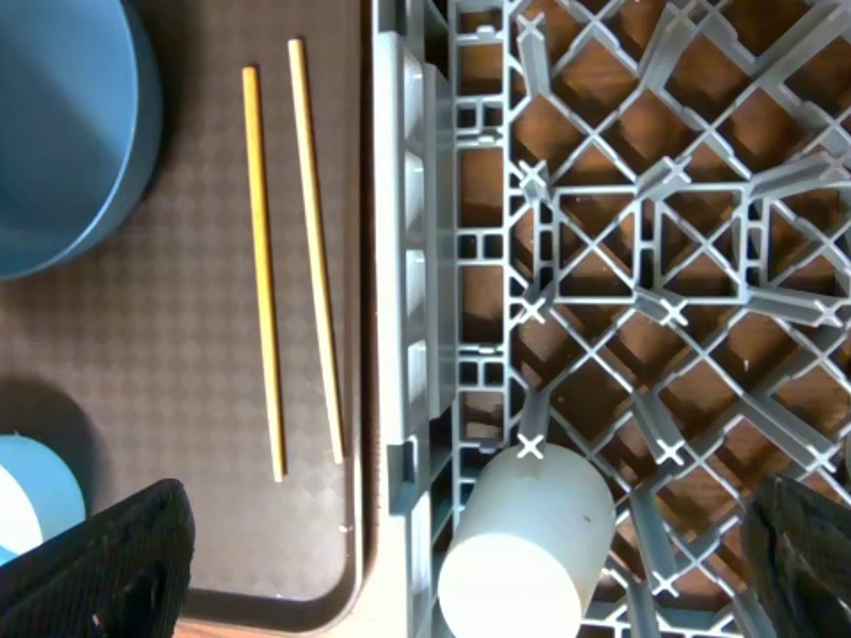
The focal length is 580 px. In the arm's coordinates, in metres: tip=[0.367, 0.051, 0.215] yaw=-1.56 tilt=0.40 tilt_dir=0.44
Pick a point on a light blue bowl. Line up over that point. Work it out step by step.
Light blue bowl: pixel (29, 89)
Where the gripper would land: (532, 354)
Offset right in the picture ≈ -0.306 m
Offset up in the picture ≈ 0.156 m
Picture right, in the arm's axes = (cos(yaw), sin(yaw)) = (cos(-1.56), sin(-1.56)) = (0.011, -1.000)
Picture up, in the arm's axes = (-sin(yaw), cos(yaw)) = (1.000, 0.011)
Move = offset right × picture right + offset up × picture up = -0.306 × (0.011, -1.000) + 0.156 × (1.000, 0.011) = (0.153, 0.308) m
Target = tip + move = (0.367, 0.051) + (0.153, 0.308) = (0.520, 0.359) m
Distance to move = √(0.153² + 0.308²) = 0.344 m
Lined up already (within 0.02 m)? 0.344 ≥ 0.02, so no
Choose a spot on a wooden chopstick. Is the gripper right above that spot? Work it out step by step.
Wooden chopstick: pixel (300, 91)
Where the gripper would land: (532, 354)
Offset right in the picture ≈ -0.127 m
Offset up in the picture ≈ 0.144 m
Picture right, in the arm's axes = (cos(yaw), sin(yaw)) = (cos(-1.56), sin(-1.56)) = (0.011, -1.000)
Picture up, in the arm's axes = (-sin(yaw), cos(yaw)) = (1.000, 0.011)
Move = offset right × picture right + offset up × picture up = -0.127 × (0.011, -1.000) + 0.144 × (1.000, 0.011) = (0.143, 0.129) m
Target = tip + move = (0.367, 0.051) + (0.143, 0.129) = (0.510, 0.180) m
Distance to move = √(0.143² + 0.129²) = 0.193 m
Lined up (within 0.02 m)? 0.193 ≥ 0.02, so no
